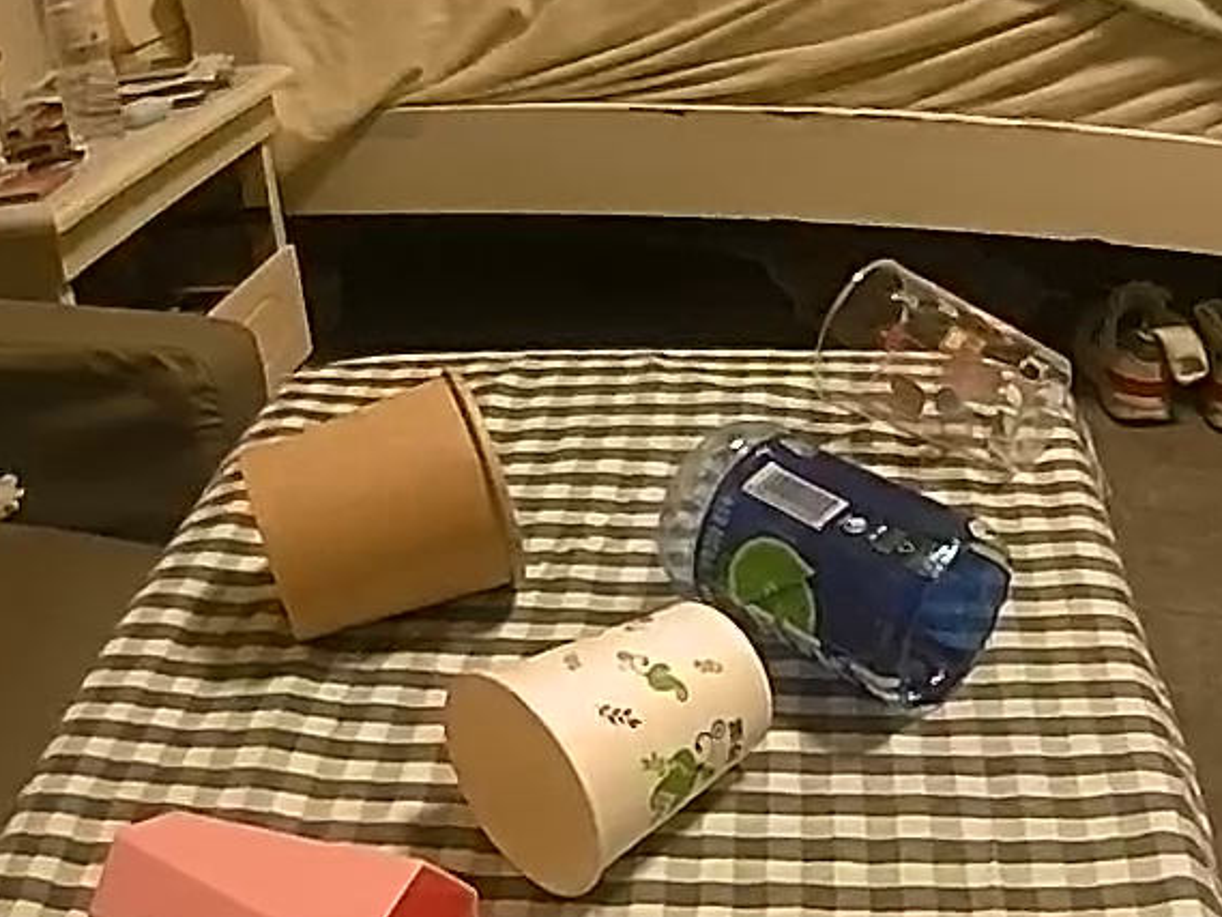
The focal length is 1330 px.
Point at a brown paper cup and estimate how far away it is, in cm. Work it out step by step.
Position in the image: (385, 507)
Edges: (265, 549), (501, 470)
Span in pixels = sqrt((501 - 265)**2 + (549 - 470)**2) = 249 px
Actual span ~ 8.8 cm
Depth = focal length * actual span / span in pixels = 1330 * 8.8 / 249 = 47.0 cm
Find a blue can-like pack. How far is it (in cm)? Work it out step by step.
Position in the image: (838, 565)
Edges: (674, 496), (990, 637)
Span in pixels = sqrt((990 - 674)**2 + (637 - 496)**2) = 346 px
Actual span ~ 11.8 cm
Depth = focal length * actual span / span in pixels = 1330 * 11.8 / 346 = 45.4 cm
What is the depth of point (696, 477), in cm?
45.8
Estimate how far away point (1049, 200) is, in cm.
143.8
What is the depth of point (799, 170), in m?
1.46
